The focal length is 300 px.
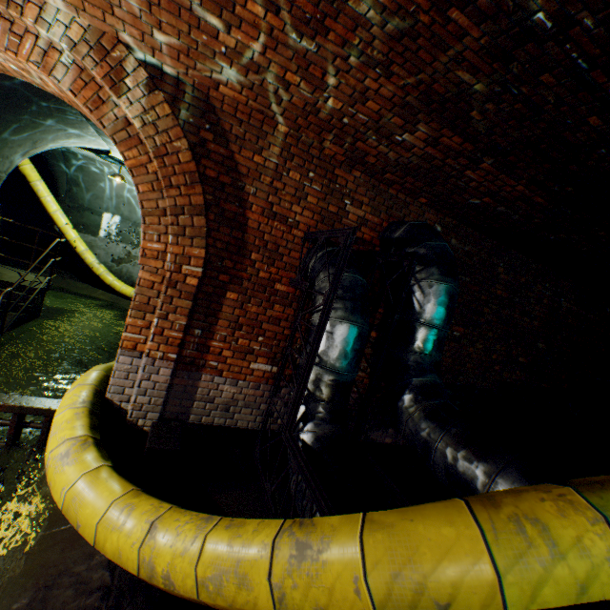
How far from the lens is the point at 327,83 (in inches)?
112

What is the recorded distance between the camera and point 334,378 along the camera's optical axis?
3006 mm

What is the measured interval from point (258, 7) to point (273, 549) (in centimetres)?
358

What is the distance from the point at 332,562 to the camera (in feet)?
4.62

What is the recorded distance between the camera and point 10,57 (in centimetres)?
285

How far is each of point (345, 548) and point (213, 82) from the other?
3987 millimetres

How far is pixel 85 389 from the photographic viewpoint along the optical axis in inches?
135

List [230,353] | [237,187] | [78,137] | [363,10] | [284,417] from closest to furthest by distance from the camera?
[363,10] → [237,187] → [230,353] → [284,417] → [78,137]

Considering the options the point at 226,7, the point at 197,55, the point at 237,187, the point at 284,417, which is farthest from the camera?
the point at 284,417

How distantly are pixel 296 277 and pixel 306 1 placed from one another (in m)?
2.42

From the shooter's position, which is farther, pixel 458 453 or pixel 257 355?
pixel 257 355

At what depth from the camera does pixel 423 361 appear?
10.9ft

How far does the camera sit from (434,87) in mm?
2592

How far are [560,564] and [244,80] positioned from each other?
4.05 m

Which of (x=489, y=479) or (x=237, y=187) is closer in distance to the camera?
(x=489, y=479)

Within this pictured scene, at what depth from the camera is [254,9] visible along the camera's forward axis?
2324 mm

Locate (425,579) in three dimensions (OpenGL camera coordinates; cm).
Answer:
(49, -112, -125)

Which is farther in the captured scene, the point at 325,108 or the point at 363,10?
the point at 325,108

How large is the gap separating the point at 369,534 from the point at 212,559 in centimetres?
90

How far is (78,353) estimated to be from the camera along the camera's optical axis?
6840 millimetres

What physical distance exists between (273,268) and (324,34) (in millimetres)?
2310

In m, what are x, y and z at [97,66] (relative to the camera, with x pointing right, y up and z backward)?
(-1.95, 2.25, -2.87)

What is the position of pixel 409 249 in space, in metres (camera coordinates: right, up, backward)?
(1.26, 0.67, -3.69)
